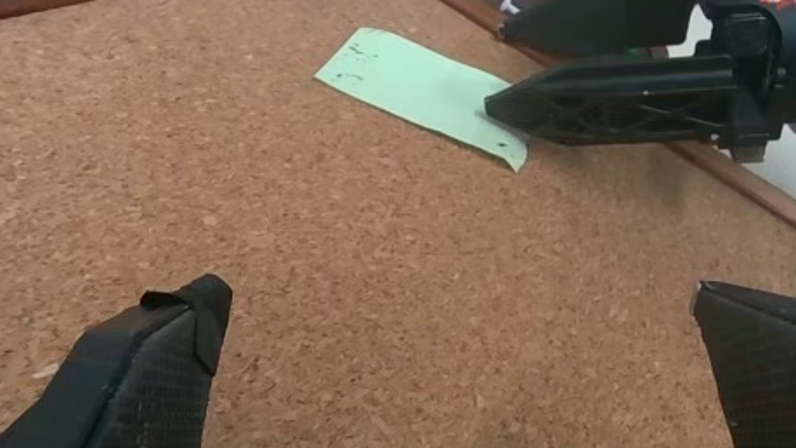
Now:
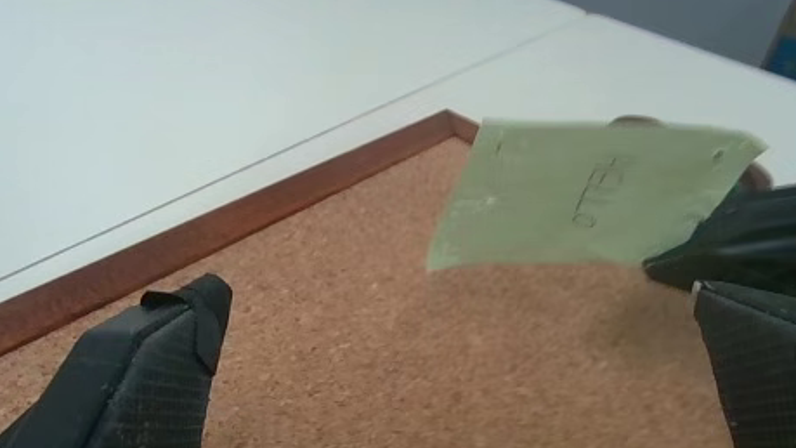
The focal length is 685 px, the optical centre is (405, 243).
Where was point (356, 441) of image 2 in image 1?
[211, 178]
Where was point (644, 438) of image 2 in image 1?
[496, 213]
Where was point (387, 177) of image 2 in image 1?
out of view
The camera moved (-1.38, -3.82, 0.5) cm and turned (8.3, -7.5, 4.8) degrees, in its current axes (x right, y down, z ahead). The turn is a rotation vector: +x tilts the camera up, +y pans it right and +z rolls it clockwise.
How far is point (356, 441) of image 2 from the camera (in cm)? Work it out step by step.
Same point in image 1: (211, 178)
Lens distortion: small
Without the rotation = (211, 178) rotated by (-8.3, 7.5, -4.8) degrees = (305, 290)
Parallax in y = 290 − 441 = -151 px
Pixels from centre = 290 − 243 = 47 px
Depth = (focal length × move down − pixels from centre × move ahead) / parallax = (685 × (-3.82) − 47 × 0.5) / (-151) = (-2616.7 − 23.5) / (-151) = -2640.2 / (-151) = 17.5 cm
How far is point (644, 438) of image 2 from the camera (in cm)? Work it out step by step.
Same point in image 1: (496, 213)
Lens distortion: small
Without the rotation = (496, 213) rotated by (-8.3, 7.5, -4.8) degrees = (591, 301)
Parallax in y = 301 − 438 = -137 px
Pixels from centre = 301 − 243 = 58 px
Depth = (focal length × move down − pixels from centre × move ahead) / parallax = (685 × (-3.82) − 58 × 0.5) / (-137) = (-2616.7 − 29) / (-137) = -2645.7 / (-137) = 19.3 cm
